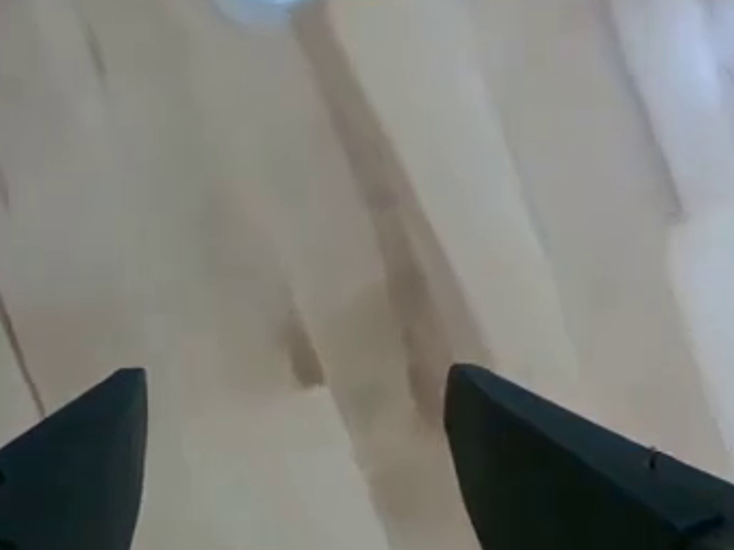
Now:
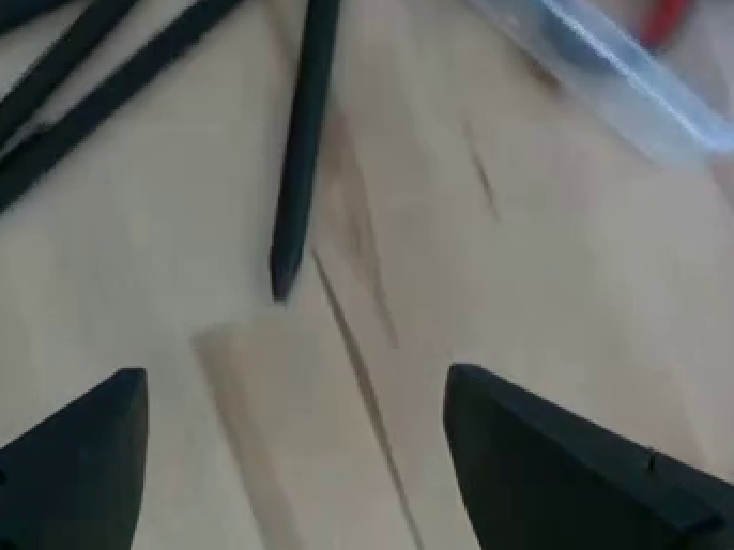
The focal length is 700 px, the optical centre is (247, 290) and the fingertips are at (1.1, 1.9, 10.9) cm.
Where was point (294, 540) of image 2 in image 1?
out of view
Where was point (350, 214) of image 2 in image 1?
out of view
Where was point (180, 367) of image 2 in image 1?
out of view
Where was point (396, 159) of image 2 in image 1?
[2, 19]
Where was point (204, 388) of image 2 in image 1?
out of view
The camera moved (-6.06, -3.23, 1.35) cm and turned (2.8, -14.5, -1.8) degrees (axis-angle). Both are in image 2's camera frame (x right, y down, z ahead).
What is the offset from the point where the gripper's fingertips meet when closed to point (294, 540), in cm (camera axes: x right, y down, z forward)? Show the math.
Match in image 1: out of view, so can't triangulate
Depth ≈ 21.0 cm
Right of the camera = (x − centre x) × depth / focal length = (294 − 247) × 21.0 / 700 = 1.4 cm
Down from the camera = (y − centre y) × depth / focal length = (540 − 290) × 21.0 / 700 = 7.5 cm
From the fingertips = (right, down, depth) − fingertips = (1.4, 7.5, 21.0) − (1.1, 1.9, 10.9) = (0.3, 5.6, 10.1) cm
Between the fingers? no
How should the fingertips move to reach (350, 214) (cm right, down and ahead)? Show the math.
Match in image 1: out of view, so can't triangulate
Depth ≈ 20.9 cm
Right of the camera = (x − centre x) × depth / focal length = (350 − 247) × 20.9 / 700 = 3.1 cm
Down from the camera = (y − centre y) × depth / focal length = (214 − 290) × 20.9 / 700 = -2.3 cm
From the fingertips = (right, down, depth) − fingertips = (3.1, -2.3, 20.9) − (1.1, 1.9, 10.9) = (2.0, -4.2, 10.0) cm
Between the fingers? no
